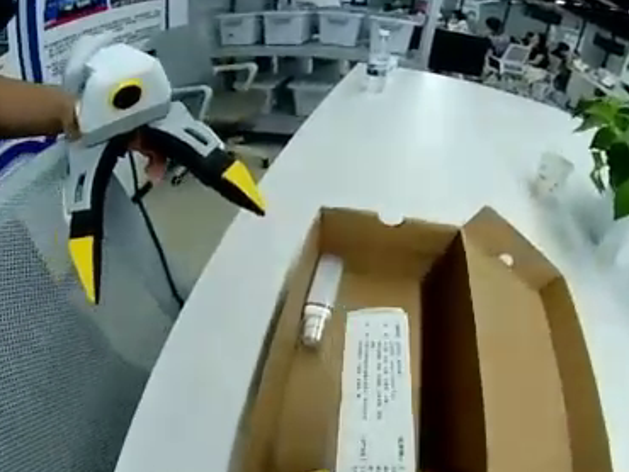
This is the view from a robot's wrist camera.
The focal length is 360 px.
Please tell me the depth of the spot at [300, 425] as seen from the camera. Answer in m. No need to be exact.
Approximately 0.28 m.
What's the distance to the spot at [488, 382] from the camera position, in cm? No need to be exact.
Approximately 22 cm.
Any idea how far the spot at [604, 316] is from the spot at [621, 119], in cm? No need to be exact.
Approximately 33 cm.
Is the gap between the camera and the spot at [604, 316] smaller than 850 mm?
Yes.
